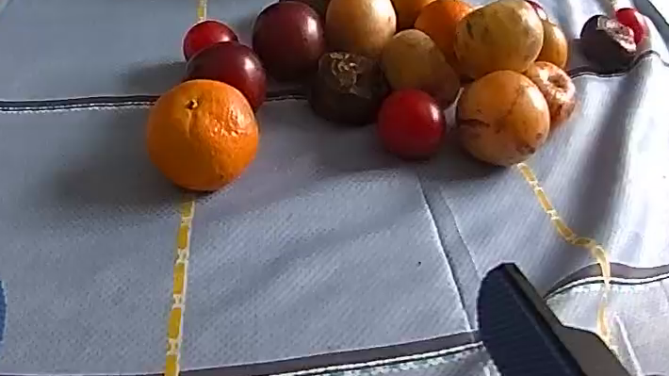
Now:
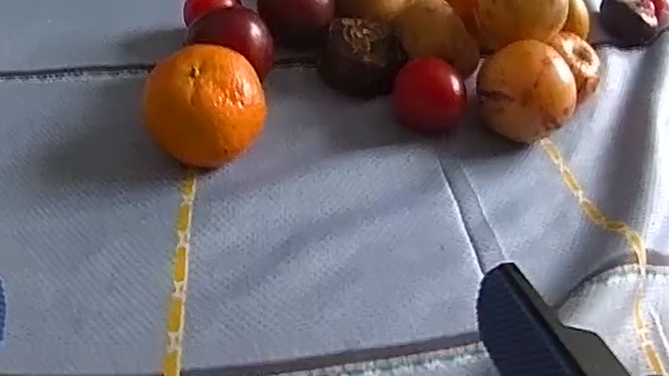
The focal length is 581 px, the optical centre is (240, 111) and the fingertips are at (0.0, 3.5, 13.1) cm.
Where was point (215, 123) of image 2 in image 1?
[211, 152]
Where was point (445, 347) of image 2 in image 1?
[419, 351]
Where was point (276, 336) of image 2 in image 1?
[265, 342]
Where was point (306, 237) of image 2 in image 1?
[294, 255]
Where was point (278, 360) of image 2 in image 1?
[266, 362]
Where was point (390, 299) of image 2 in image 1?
[369, 310]
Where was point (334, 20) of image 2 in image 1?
[324, 54]
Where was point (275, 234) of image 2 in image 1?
[266, 252]
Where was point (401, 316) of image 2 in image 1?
[379, 325]
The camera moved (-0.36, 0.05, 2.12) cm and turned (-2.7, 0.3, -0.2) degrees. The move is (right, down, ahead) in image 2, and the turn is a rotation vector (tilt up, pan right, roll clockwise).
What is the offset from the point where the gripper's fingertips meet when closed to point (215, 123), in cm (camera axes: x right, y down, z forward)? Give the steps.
In image 1: (211, 152)
Lens distortion: small
Corrected for the turn = (211, 152) rotated by (2.7, -0.3, 0.2) degrees = (208, 124)
Parallax in x = 208 - 215 = -7 px, too small to triangulate
Depth ≈ 21.0 cm
Right of the camera = (x - centre x) × depth / focal length = (215 - 240) × 21.0 / 581 = -0.9 cm
Down from the camera = (y - centre y) × depth / focal length = (123 - 111) × 21.0 / 581 = 0.4 cm
From the fingertips = (right, down, depth) - fingertips = (-0.9, 0.4, 21.0) - (0.0, 3.5, 13.1) = (-0.9, -3.1, 7.9) cm
If I closed now, would that point be between the fingertips? no
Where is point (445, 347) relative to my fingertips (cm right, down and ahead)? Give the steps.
In image 1: (419, 351)
Lens distortion: too large to triangulate
Depth ≈ 15.3 cm
Right of the camera ≈ 6.0 cm
Down from the camera ≈ 6.9 cm
From the fingertips = (right, down, depth) - fingertips = (6.0, 6.9, 15.3) - (0.0, 3.5, 13.1) = (6.0, 3.4, 2.2) cm
If I closed now, would that point be between the fingertips? no
